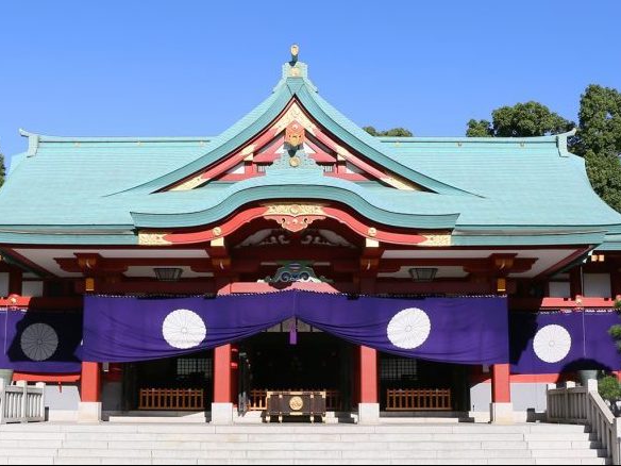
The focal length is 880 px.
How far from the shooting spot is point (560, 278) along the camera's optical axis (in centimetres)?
2116

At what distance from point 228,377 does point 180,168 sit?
4.70 m

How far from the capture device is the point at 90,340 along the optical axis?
18405mm

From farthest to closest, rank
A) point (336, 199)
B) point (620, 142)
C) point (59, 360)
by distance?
point (620, 142) > point (59, 360) > point (336, 199)

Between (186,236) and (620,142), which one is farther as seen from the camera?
(620,142)

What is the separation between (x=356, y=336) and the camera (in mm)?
18176

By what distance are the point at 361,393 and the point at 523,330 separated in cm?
466

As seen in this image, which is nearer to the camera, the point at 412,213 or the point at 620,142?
the point at 412,213

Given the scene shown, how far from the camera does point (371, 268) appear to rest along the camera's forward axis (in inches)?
737

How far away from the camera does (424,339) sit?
18.4m

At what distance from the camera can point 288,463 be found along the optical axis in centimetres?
1501

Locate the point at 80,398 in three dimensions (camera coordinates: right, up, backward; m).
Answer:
(-5.17, -3.71, -19.77)

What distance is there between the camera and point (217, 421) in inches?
711

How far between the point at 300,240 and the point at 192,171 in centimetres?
288

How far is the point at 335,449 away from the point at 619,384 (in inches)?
228

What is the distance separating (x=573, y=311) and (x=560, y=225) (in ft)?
11.3

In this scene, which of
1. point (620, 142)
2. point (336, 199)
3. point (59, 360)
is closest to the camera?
point (336, 199)

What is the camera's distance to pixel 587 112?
1448 inches

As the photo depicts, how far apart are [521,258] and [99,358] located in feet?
30.1

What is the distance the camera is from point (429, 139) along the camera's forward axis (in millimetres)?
23012

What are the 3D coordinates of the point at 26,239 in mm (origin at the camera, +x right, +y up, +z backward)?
(-5648, -137, -17463)

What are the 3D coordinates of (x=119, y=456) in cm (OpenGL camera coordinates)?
(-328, -385, -1515)
